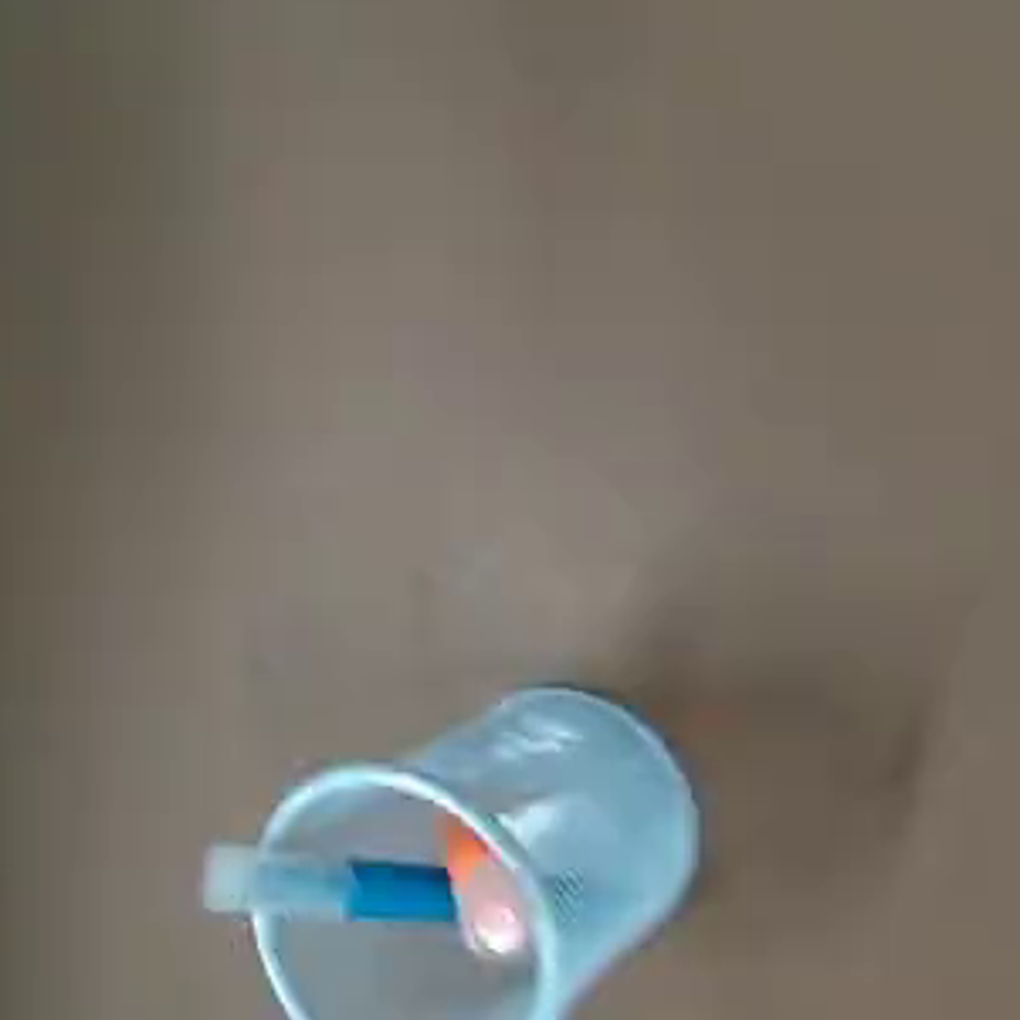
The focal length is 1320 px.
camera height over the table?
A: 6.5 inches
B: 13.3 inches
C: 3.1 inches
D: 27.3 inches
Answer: B
